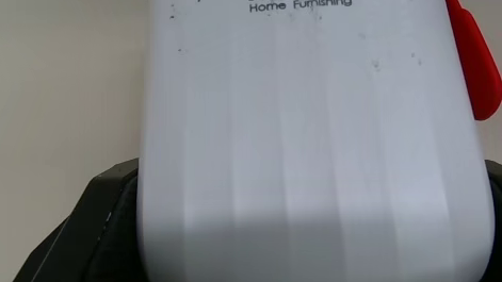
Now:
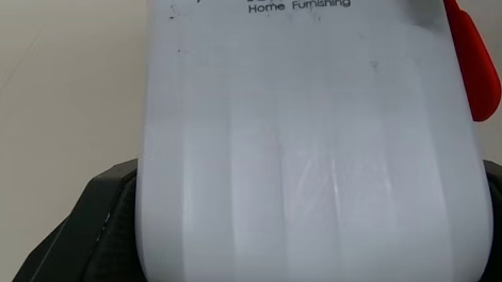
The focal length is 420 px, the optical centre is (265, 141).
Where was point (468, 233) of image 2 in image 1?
moved
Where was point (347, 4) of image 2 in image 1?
moved
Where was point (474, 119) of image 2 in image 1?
on the gripper
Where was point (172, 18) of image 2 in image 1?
moved
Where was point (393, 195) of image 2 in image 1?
moved
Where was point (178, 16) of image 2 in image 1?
moved
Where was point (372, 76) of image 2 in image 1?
moved
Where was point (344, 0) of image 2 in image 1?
moved
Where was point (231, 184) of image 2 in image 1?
moved
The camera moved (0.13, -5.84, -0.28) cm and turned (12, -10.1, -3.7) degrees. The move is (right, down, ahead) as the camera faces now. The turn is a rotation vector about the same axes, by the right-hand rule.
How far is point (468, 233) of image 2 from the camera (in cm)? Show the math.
Same point in image 1: it moved, so can't triangulate
Depth by eye ≈ 6.3 cm
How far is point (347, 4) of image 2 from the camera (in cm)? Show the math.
Same point in image 1: it moved, so can't triangulate
Depth by eye ≈ 7.7 cm
